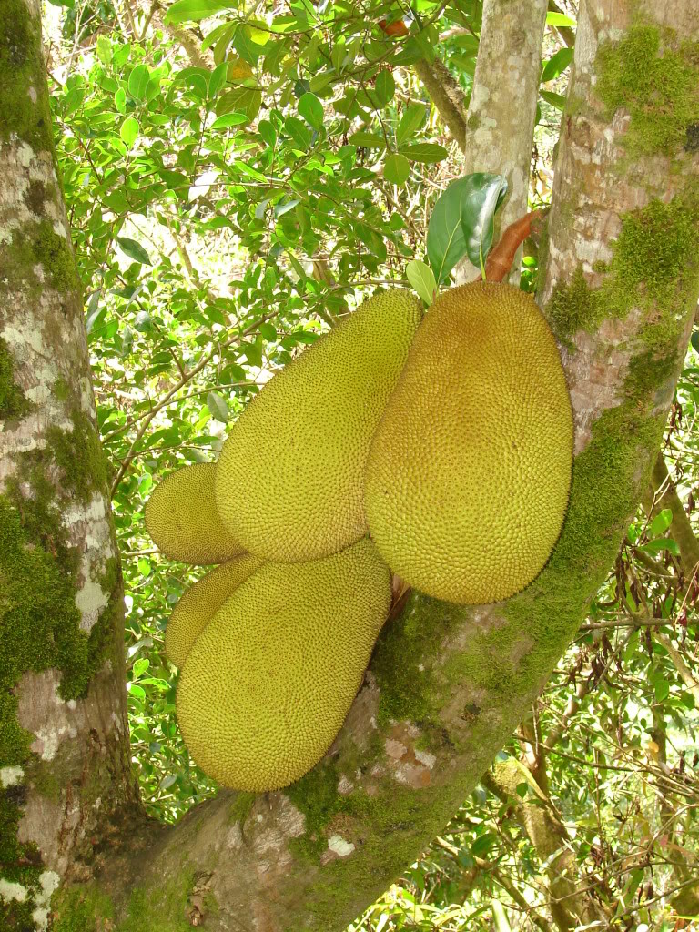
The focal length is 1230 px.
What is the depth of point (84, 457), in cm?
177.5
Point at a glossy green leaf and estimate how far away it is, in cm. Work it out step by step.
Pixel: (463, 222)
Opposite edges: (434, 276), (489, 173)
Apparent size = √((489 − 434)² + (276 − 173)²) = 117 px
Real size ≈ 15.4 cm
Distance = focal length × real size / apparent size = 1230 × 15.4 / 117 = 161.9 cm
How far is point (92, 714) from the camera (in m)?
1.713
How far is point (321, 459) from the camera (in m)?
1.639
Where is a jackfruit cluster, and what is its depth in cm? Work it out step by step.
Pixel: (354, 513)
Opposite edges: (183, 734), (533, 301)
Apparent size = √((533 − 183)² + (734 − 301)²) = 557 px
Real size ≈ 73.9 cm
Distance = focal length × real size / apparent size = 1230 × 73.9 / 557 = 163.2 cm
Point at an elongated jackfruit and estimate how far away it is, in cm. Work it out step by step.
Pixel: (474, 450)
Opposite edges: (452, 601), (494, 285)
Apparent size = √((494 − 452)² + (601 − 285)²) = 319 px
Real size ≈ 37.7 cm
Distance = focal length × real size / apparent size = 1230 × 37.7 / 319 = 145.4 cm
